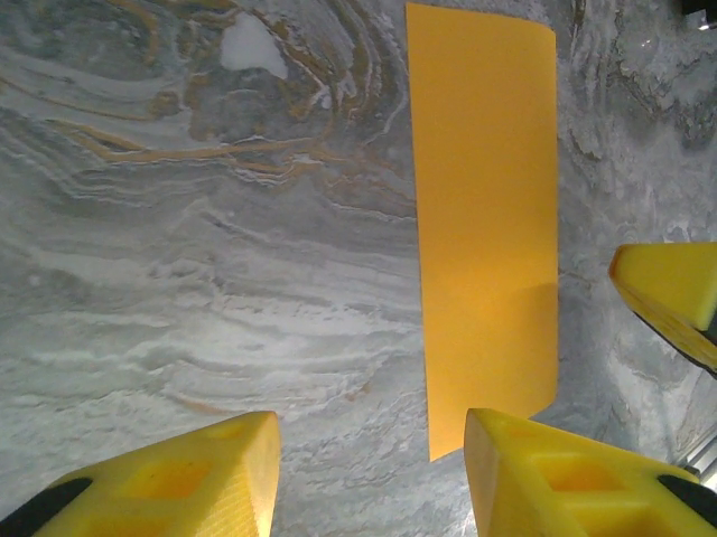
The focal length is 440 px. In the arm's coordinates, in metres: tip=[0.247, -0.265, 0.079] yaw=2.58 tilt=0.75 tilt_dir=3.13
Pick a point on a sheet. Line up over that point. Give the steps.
Sheet: pixel (487, 224)
Spot straight below the gripper: (247, 362)
Gap right in the picture ~ 0.121 m
Gap up in the picture ~ 0.046 m
Picture right, in the arm's axes = (cos(yaw), sin(yaw)) = (cos(2.58), sin(2.58)) = (-0.846, 0.533)
Picture up, in the arm's axes = (-sin(yaw), cos(yaw)) = (-0.533, -0.846)
Move = gap right * picture right + gap up * picture up = 0.121 * (-0.846, 0.533) + 0.046 * (-0.533, -0.846) = (-0.127, 0.026) m
Target = tip + move = (0.247, -0.265) + (-0.127, 0.026) = (0.120, -0.239) m
Length of the move = sqrt((-0.127)**2 + 0.026**2) = 0.130 m
Lined up already (within 0.02 m)? 0.130 >= 0.02, so no
